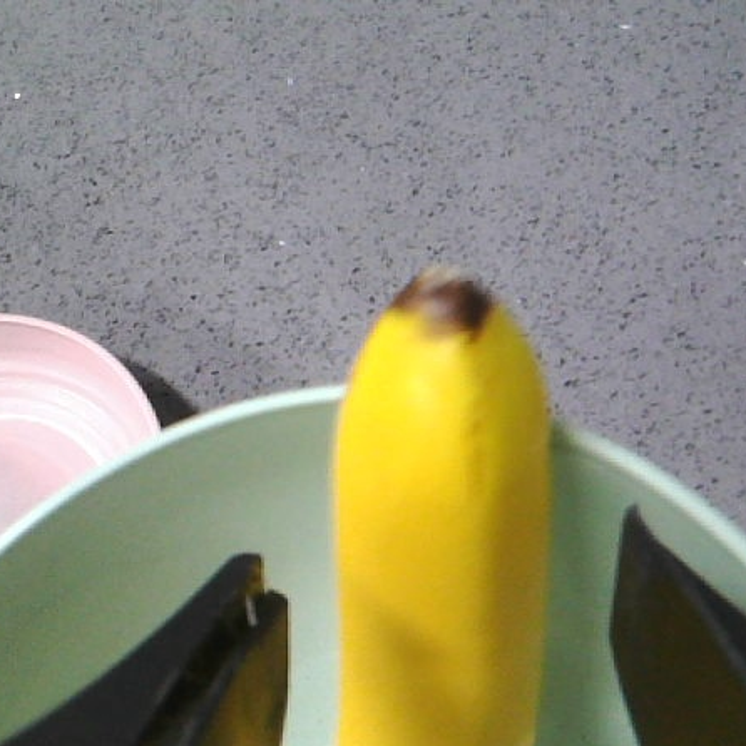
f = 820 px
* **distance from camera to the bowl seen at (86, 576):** 18.8 cm
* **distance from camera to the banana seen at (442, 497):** 13.3 cm
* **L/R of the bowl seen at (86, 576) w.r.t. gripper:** Left
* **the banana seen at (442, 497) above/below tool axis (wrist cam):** Up by 0.7 cm
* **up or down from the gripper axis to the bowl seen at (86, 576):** Down
